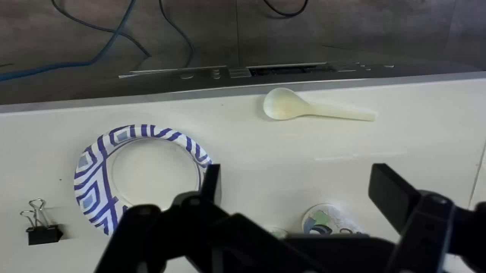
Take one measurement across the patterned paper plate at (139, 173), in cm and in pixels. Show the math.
True size: about 14.7 cm
Opposite edges: (76, 200), (194, 141)
Size in the image = sqrt((194 - 76)^2 + (200 - 141)^2) = 132 px
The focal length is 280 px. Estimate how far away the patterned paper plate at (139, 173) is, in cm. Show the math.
Depth = focal length * true size / size in the image = 280 * 14.7 / 132 = 31.2 cm
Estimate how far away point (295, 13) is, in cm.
93.8
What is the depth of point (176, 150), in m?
0.323
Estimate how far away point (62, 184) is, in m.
0.324
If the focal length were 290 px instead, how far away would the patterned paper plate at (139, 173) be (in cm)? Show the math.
Depth = focal length * true size / size in the image = 290 * 14.7 / 132 = 32.3 cm
